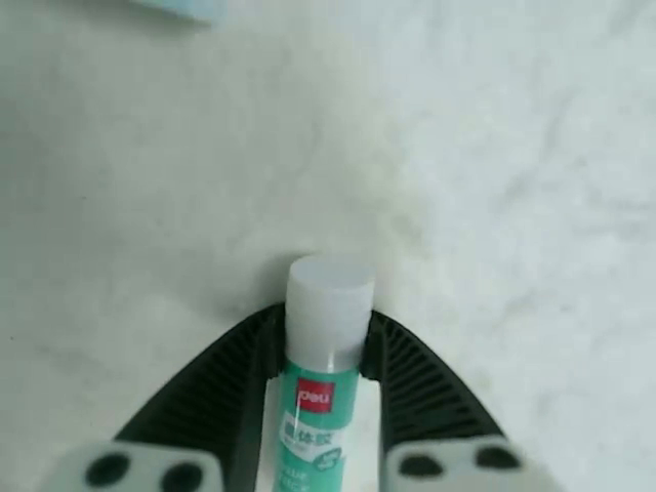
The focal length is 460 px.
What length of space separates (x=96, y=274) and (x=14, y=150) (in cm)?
3.7

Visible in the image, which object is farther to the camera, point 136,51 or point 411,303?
point 411,303

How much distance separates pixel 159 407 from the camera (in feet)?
0.300

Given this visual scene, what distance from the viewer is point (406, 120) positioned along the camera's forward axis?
0.123m

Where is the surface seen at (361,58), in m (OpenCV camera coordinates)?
(0.006, -0.047, 0.116)

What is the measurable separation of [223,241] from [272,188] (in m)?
0.021

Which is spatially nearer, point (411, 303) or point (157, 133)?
point (157, 133)

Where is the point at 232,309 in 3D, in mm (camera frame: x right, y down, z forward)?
(-32, 19, 140)

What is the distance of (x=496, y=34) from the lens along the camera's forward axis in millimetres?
114

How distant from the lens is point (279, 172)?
0.126 metres

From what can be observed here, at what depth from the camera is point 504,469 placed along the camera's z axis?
0.248 feet

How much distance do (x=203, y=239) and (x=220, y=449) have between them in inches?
2.44

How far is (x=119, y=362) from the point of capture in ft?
0.458

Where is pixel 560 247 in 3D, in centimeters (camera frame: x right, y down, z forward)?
(6.5, 0.0, 13.7)

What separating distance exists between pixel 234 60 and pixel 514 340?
4.61 inches

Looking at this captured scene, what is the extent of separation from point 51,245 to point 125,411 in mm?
56

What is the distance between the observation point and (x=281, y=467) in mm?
130

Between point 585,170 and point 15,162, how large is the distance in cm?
15.1

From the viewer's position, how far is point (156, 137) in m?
0.117

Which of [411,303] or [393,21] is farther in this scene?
[411,303]

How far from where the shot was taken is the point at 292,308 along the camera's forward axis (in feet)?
0.383
